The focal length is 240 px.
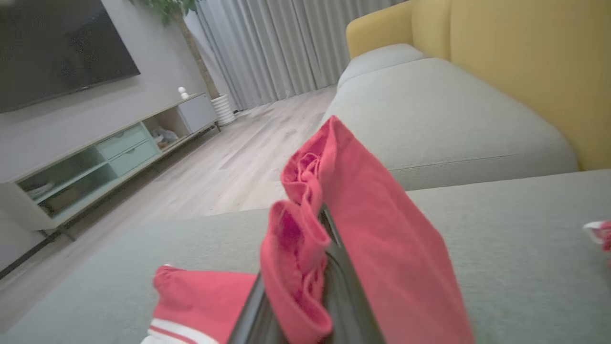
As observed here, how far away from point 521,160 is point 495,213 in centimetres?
22.8

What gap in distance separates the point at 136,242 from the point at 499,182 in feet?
2.051

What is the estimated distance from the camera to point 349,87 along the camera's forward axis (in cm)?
110.8

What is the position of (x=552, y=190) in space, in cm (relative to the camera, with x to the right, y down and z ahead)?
(28.4, 0.0, 26.0)

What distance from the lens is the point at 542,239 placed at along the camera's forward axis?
206 mm

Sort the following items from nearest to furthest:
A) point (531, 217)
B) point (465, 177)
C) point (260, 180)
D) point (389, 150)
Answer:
point (531, 217), point (465, 177), point (389, 150), point (260, 180)

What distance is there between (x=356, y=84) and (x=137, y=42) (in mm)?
2575

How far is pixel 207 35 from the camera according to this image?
3347 mm

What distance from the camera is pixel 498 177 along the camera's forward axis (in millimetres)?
403

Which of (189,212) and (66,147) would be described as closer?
(189,212)

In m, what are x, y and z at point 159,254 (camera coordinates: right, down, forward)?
(-0.242, 0.105, 0.383)

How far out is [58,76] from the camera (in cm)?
164.7

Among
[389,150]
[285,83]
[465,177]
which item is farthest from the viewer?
[285,83]

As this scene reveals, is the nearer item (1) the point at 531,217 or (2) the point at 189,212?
(1) the point at 531,217

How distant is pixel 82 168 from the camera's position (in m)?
1.731

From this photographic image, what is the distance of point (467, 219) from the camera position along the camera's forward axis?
0.254 metres

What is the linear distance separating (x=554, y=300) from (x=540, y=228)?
0.084 meters

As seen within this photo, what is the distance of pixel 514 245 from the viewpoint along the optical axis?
0.209m

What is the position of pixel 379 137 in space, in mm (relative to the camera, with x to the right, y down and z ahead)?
(166, -121, 536)

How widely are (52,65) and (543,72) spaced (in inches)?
107.05

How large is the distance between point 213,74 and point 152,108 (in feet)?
4.175

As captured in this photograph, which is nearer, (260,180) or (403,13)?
(260,180)

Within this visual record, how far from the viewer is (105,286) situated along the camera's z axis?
35.1cm
